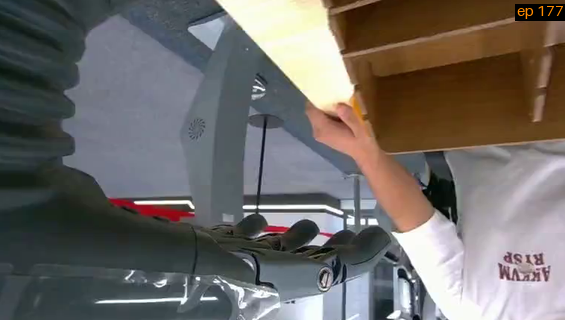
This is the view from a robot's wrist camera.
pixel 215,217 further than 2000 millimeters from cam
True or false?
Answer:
False
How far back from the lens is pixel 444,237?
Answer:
708 millimeters
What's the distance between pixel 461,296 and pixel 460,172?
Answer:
304 millimeters
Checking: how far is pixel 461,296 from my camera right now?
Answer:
725 millimeters
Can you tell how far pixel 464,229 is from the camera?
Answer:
759 millimeters
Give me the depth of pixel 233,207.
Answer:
1316 millimeters
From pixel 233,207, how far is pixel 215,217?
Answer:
118 millimeters
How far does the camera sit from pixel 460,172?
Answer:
826 millimeters
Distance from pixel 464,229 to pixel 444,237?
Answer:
92 millimeters
